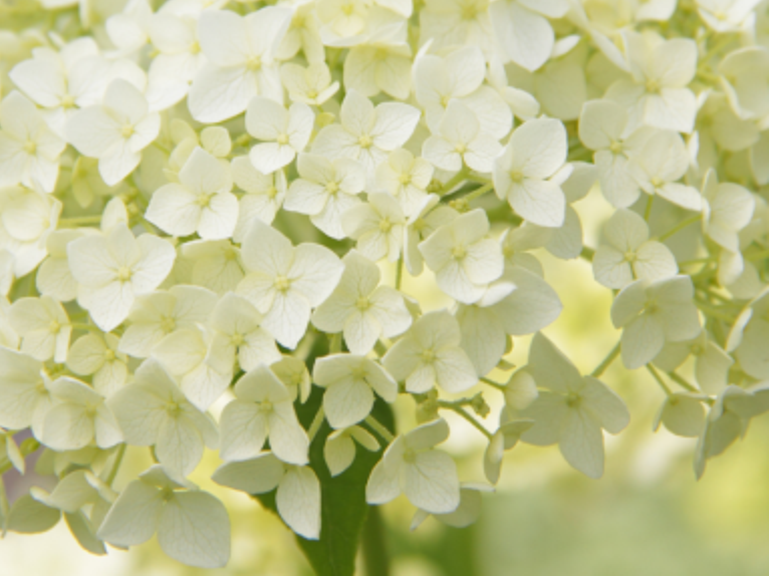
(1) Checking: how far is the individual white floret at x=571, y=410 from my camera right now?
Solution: Maybe 25.2 cm.
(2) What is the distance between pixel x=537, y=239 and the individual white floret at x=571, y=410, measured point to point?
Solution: It's about 2.9 cm.
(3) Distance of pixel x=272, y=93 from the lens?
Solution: Approximately 25.0 cm.
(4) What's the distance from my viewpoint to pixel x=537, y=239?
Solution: I'd say 24.4 cm.
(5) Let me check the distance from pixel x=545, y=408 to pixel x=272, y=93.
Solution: That's roughly 6.5 cm.
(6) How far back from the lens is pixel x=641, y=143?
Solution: That's 25.5 cm.
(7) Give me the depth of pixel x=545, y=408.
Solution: Its depth is about 25.0 cm.
